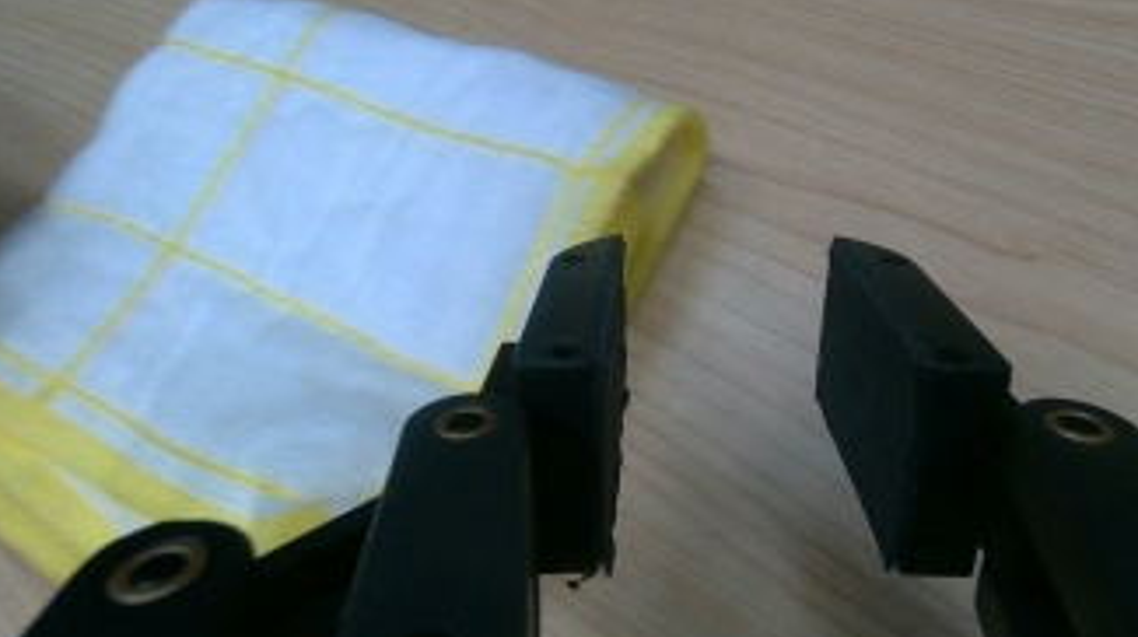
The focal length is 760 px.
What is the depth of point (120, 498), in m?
0.120
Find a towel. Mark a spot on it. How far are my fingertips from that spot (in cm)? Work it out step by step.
Where the fingertips would meet: pixel (710, 313), depth ≈ 11.2 cm
Towel: pixel (260, 278), depth ≈ 15.6 cm
Ahead = object depth − fingertip depth = 15.6 − 11.2 = 4.4 cm
Right of the fingertips ≈ -8.9 cm
Down from the fingertips ≈ -0.5 cm
Distance = √(ahead² + right² + down²) = √(4.4² + (-8.9)² + (-0.5)²) = 9.9 cm
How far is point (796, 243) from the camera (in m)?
0.166
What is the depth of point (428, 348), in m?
0.141
